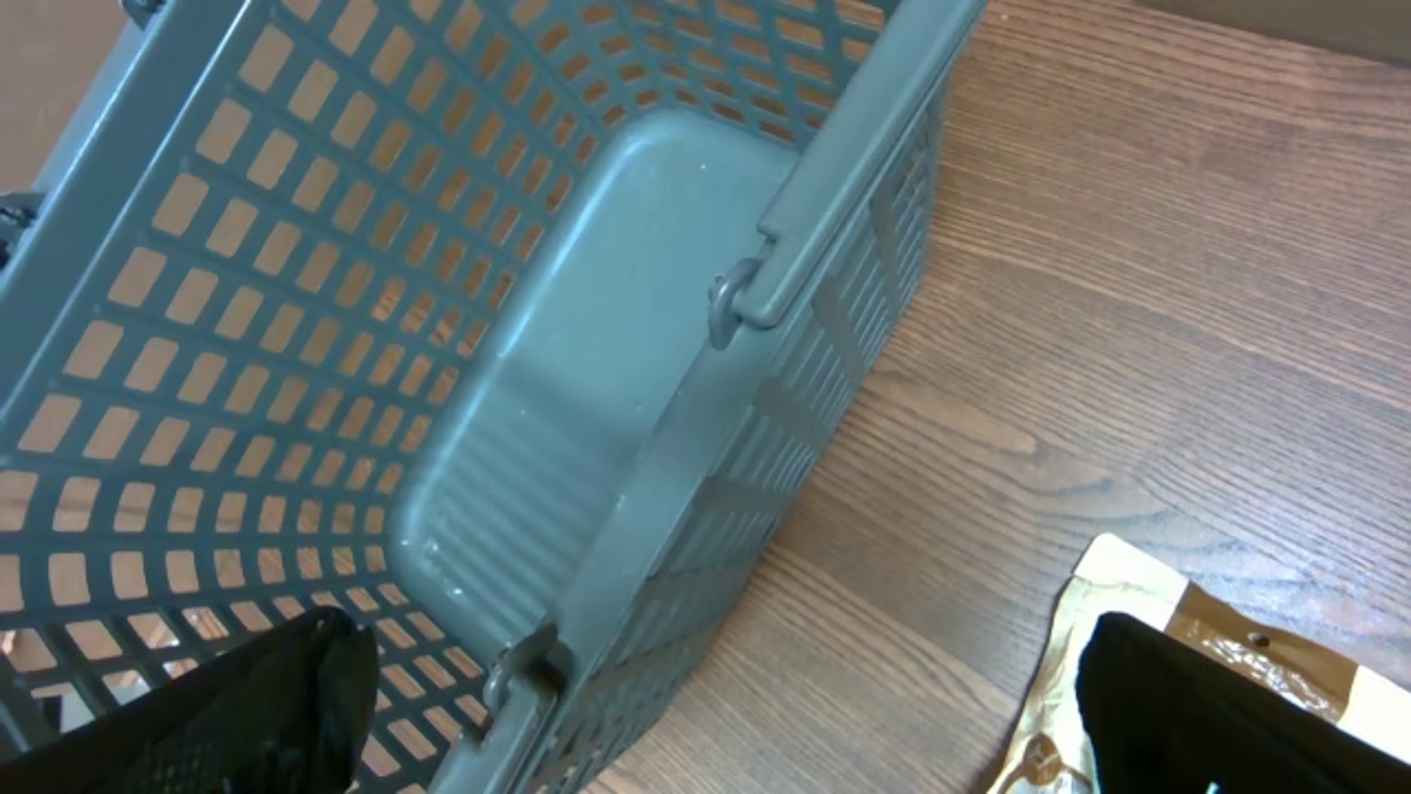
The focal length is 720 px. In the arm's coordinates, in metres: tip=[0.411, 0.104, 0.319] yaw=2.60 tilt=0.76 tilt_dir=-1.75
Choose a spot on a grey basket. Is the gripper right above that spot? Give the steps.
Grey basket: pixel (660, 442)
Going straight down, the gripper lands at: (889, 593)
Error right in the image ≈ -0.026 m
Error up in the image ≈ 0.038 m
Image right, in the arm's axes = (cos(yaw), sin(yaw)) = (cos(2.60), sin(2.60)) = (-0.857, 0.516)
Image up, in the arm's axes = (-sin(yaw), cos(yaw)) = (-0.516, -0.857)
Move = error right × image right + error up × image up = -0.026 × (-0.857, 0.516) + 0.038 × (-0.516, -0.857) = (0.003, -0.046) m
Target = tip + move = (0.411, 0.104) + (0.003, -0.046) = (0.414, 0.058) m
Distance to move = √(0.003² + (-0.046)²) = 0.046 m
Lined up (within 0.02 m)? 0.046 ≥ 0.02, so no
